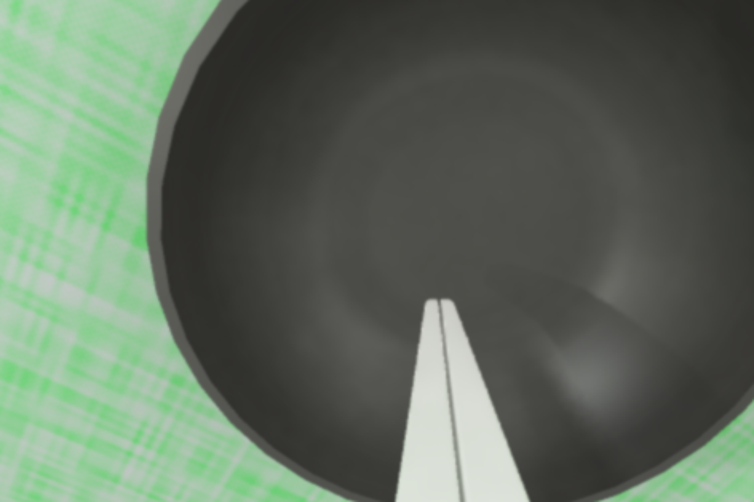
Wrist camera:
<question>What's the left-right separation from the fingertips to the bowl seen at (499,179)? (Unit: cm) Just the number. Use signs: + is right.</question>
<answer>1.8</answer>
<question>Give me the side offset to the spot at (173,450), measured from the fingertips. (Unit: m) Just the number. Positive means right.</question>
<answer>-0.092</answer>
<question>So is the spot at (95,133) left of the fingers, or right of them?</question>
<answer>left</answer>
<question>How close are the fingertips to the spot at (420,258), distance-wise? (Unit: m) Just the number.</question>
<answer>0.028</answer>
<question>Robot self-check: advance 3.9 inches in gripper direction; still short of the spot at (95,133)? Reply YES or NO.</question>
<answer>NO</answer>
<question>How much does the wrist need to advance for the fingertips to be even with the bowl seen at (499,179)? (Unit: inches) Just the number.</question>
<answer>1.3</answer>
